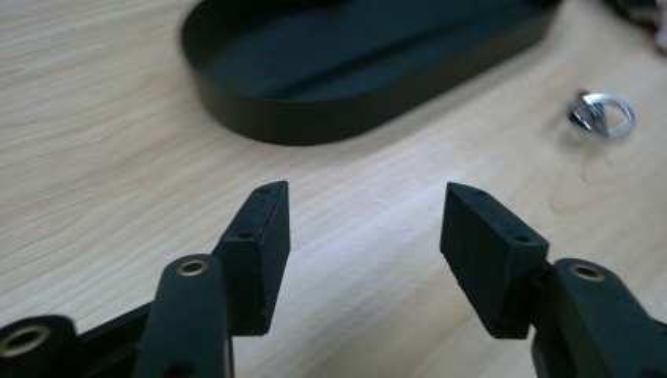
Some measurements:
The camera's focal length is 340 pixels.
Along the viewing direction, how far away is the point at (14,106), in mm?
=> 208 millimeters or so.
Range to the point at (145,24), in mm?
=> 271 millimeters from the camera.
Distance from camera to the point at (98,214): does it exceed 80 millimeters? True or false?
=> True
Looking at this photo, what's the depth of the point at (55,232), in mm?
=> I'd say 157 millimeters.
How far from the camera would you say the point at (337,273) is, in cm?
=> Its depth is about 14.9 centimeters.
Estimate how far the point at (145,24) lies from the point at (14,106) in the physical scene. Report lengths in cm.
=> 11.2 centimeters
